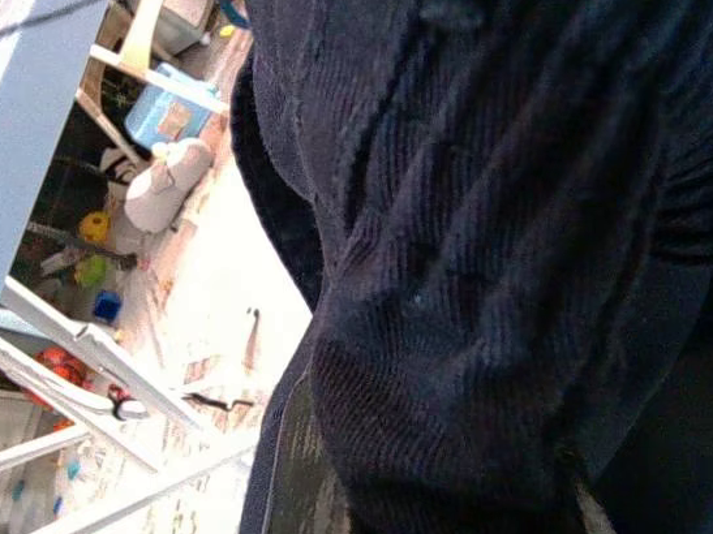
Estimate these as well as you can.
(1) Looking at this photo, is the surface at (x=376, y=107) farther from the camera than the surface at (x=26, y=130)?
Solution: no
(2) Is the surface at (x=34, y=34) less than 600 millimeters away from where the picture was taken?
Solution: yes
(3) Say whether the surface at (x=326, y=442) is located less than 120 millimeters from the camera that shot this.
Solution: yes
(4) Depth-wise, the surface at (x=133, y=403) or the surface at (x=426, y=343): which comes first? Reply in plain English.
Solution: The surface at (x=426, y=343) sits closer.
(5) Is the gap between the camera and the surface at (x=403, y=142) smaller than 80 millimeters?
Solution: yes
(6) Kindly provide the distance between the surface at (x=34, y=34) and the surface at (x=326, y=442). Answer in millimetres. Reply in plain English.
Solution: That's roughly 405 millimeters.
